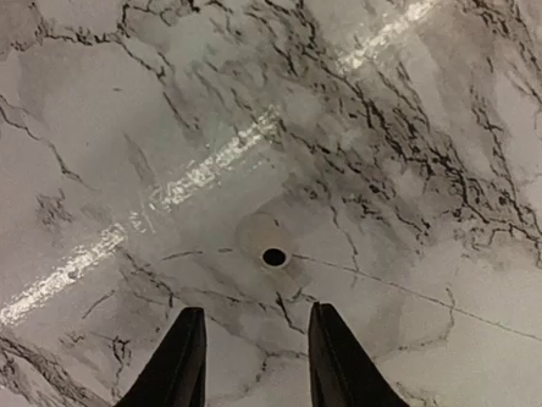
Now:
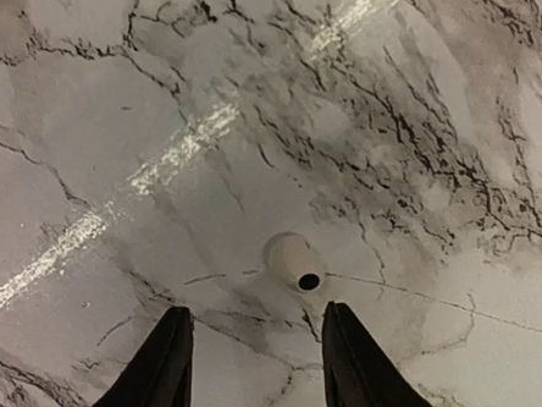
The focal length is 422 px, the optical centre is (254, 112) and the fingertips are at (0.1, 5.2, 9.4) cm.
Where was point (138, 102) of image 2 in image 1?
[128, 84]
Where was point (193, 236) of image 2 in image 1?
[173, 213]
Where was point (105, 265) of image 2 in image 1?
[93, 239]
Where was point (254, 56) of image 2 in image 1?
[232, 43]
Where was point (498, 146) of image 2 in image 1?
[473, 135]
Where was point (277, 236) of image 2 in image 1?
[251, 216]
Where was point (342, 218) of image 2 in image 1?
[314, 200]
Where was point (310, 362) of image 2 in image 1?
[284, 349]
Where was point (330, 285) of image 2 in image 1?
[302, 268]
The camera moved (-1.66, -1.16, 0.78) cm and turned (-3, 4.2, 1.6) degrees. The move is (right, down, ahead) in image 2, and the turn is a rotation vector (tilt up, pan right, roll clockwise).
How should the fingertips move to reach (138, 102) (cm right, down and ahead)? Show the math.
Same point in image 1: (128, 84)
Lens distortion: small
With the camera's turn undone = (128, 84) rotated by (3, -4.2, -1.6) degrees = (92, 65)
Shift in x = 92 - 138 = -46 px
Pixels from centre = 92 - 254 = -162 px
Depth = (focal length * move right - pixels from centre * move ahead) / shift = (422 * (-1.66) - (-162) * 0.78) / (-46) = (-700.52 - (-126.36)) / (-46) = -574.16 / (-46) = 12.5 cm
Right of the camera = (x - centre x) * depth / focal length = (138 - 254) * 12.5 / 422 = -3.4 cm
Down from the camera = (y - centre y) * depth / focal length = (102 - 112) * 12.5 / 422 = -0.3 cm
From the fingertips = (right, down, depth) - fingertips = (-3.4, -0.3, 12.5) - (0.1, 5.2, 9.4) = (-3.5, -5.5, 3.1) cm
Between the fingers? no
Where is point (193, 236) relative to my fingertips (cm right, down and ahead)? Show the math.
Same point in image 1: (173, 213)
Lens distortion: small
With the camera's turn undone = (173, 213) rotated by (3, -4.2, -1.6) degrees = (144, 194)
Shift in x = 144 - 193 = -49 px
Pixels from centre = 144 - 254 = -110 px
Depth = (focal length * move right - pixels from centre * move ahead) / shift = (422 * (-1.66) - (-110) * 0.78) / (-49) = (-700.52 - (-85.8)) / (-49) = -614.72 / (-49) = 12.5 cm
Right of the camera ≈ -1.9 cm
Down from the camera ≈ 3.9 cm
From the fingertips = (right, down, depth) - fingertips = (-1.9, 3.9, 12.5) - (0.1, 5.2, 9.4) = (-2.0, -1.3, 3.1) cm
Between the fingers? no
